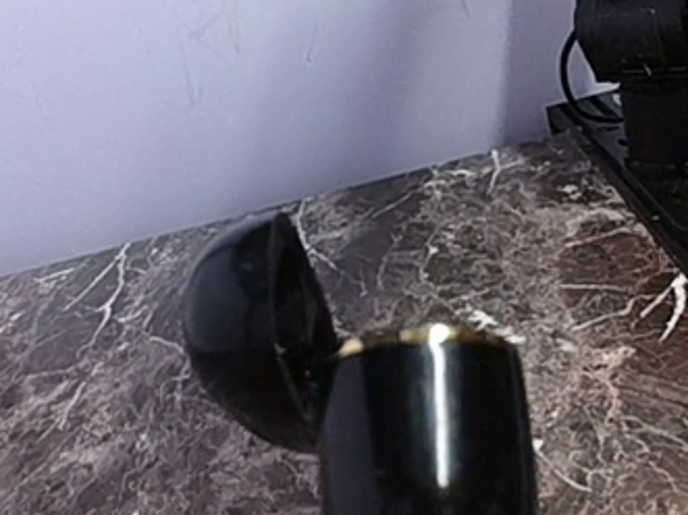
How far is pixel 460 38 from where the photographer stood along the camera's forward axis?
621 millimetres

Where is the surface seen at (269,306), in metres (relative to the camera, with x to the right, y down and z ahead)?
(-0.007, 0.005, 0.070)

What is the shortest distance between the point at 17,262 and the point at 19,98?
191 millimetres

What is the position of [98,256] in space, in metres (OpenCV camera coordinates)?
(-0.227, 0.002, 0.637)

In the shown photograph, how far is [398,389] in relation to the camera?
0.065 meters

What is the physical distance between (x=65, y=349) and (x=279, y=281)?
461 millimetres

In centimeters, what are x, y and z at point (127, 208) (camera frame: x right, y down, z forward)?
(-22.5, -4.7, 71.9)

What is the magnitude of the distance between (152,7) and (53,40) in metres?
0.112

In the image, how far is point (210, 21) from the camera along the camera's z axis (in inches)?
24.78

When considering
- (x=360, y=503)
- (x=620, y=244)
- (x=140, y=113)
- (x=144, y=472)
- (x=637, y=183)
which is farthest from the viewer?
(x=140, y=113)

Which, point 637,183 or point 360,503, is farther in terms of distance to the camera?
point 637,183

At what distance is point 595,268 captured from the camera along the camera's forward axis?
1.240 ft

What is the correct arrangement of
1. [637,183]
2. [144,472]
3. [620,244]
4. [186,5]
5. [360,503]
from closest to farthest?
[360,503] → [144,472] → [620,244] → [637,183] → [186,5]

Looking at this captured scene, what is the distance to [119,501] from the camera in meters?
0.321

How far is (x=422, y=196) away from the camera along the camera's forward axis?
54.6 centimetres

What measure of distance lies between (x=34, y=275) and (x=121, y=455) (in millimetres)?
352

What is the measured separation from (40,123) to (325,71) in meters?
0.302

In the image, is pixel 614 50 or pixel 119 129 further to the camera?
pixel 119 129

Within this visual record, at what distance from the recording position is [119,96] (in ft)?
2.186

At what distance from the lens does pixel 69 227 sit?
2.408 feet

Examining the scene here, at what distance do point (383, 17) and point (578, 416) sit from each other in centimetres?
44.4

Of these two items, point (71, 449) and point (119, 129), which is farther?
point (119, 129)

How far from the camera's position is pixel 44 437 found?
0.388 meters
